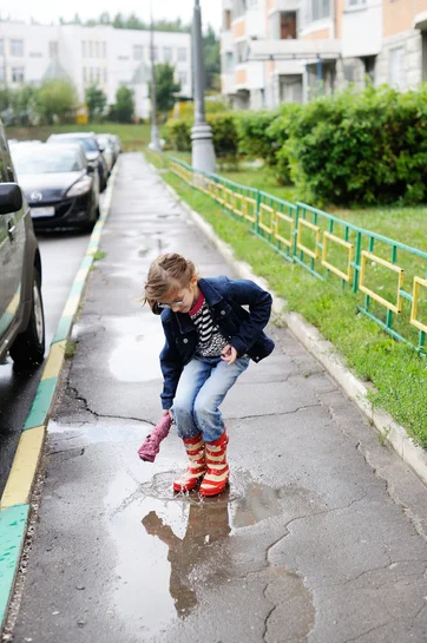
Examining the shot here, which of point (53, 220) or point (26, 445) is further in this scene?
point (53, 220)

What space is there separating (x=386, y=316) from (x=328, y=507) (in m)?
3.53

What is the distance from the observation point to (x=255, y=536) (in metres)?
4.26

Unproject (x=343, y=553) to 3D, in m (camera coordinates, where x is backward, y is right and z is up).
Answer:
(-4.05, 0.58, -1.03)

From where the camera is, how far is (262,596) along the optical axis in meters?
3.69

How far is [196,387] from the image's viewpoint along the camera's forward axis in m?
4.69

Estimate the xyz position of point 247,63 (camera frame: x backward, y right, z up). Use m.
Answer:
(-50.81, 1.88, 14.42)

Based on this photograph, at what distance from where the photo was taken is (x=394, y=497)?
4636 millimetres

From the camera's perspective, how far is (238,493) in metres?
4.76

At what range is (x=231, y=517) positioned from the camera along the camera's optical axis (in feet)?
14.7

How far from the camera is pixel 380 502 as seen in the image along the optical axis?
459 cm

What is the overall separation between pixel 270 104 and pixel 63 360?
39180mm

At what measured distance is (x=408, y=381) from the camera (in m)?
5.74

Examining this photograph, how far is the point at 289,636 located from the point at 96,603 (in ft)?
2.65

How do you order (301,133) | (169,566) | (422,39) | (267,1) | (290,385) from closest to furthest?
1. (169,566)
2. (290,385)
3. (301,133)
4. (422,39)
5. (267,1)

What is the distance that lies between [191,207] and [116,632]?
16.3 metres

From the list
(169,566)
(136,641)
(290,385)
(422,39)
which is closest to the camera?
(136,641)

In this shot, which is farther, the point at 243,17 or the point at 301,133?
the point at 243,17

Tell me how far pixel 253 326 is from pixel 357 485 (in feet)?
3.44

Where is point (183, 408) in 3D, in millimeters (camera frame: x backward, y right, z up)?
(-4643, -154, -445)

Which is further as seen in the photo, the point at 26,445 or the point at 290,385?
the point at 290,385

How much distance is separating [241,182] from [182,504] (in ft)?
63.6

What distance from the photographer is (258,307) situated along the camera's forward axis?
459cm
